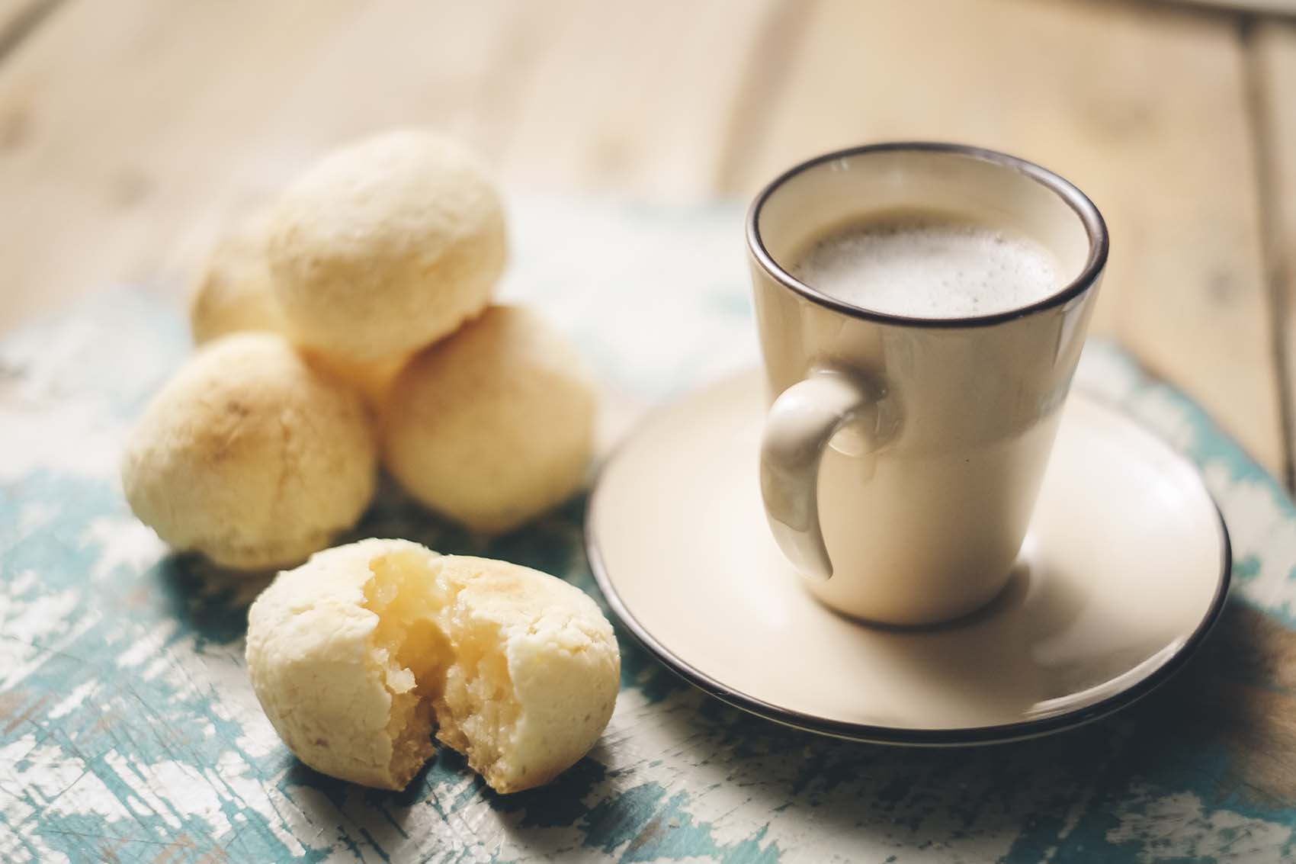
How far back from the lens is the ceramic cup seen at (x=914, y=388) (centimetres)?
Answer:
31.8cm
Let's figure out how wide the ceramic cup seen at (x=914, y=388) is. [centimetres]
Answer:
5.4cm
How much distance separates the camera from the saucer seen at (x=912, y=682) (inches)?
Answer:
13.2in
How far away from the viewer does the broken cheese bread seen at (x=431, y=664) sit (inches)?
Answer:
13.4in
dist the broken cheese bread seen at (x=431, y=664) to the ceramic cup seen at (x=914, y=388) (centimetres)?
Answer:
10.3cm
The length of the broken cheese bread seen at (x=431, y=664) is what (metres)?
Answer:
0.066m
